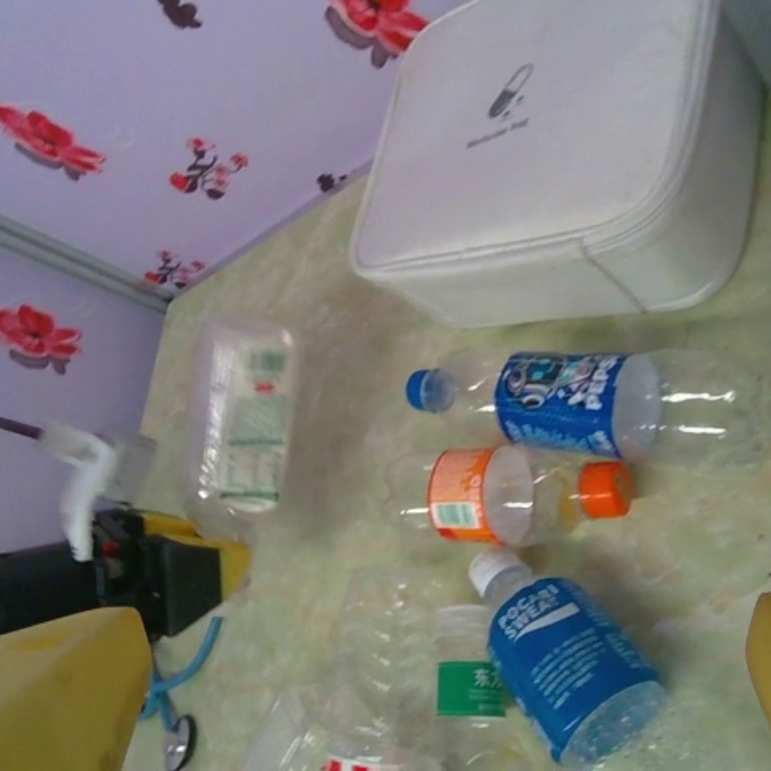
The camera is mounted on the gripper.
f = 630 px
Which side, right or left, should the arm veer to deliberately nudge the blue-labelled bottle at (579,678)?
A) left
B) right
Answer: B)
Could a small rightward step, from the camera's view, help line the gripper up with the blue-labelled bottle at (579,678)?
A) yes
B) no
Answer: A)
